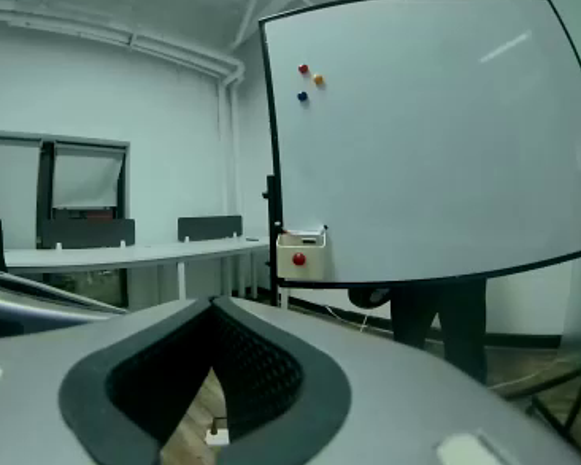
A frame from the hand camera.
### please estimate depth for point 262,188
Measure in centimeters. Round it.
Roughly 263 centimeters.

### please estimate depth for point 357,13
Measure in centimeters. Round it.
Roughly 60 centimeters.

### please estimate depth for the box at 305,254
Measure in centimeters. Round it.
Roughly 60 centimeters.

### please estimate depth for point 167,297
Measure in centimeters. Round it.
Roughly 206 centimeters.

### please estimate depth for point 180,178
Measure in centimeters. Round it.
Roughly 225 centimeters.

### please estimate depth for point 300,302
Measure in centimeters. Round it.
Roughly 266 centimeters.

